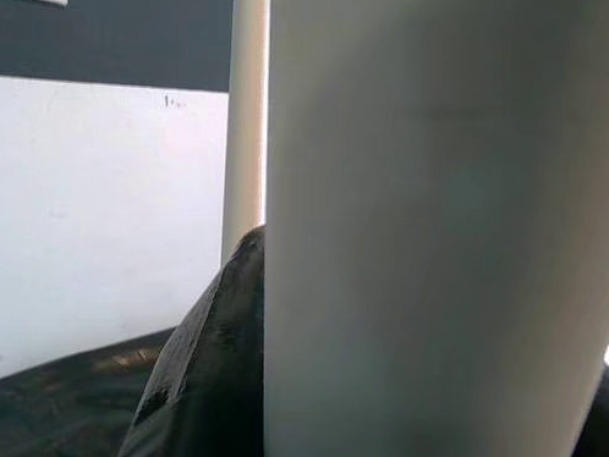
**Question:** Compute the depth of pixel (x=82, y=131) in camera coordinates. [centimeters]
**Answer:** 53.5 cm.

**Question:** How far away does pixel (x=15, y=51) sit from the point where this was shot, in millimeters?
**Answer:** Maybe 463 mm.

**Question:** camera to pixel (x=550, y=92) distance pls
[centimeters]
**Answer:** It's 4.5 cm away.

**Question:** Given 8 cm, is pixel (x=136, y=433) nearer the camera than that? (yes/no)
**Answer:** yes

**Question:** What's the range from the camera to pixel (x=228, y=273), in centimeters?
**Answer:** That's 7.7 cm.

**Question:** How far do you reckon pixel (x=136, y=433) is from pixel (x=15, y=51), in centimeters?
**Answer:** Estimated: 50.6 cm.

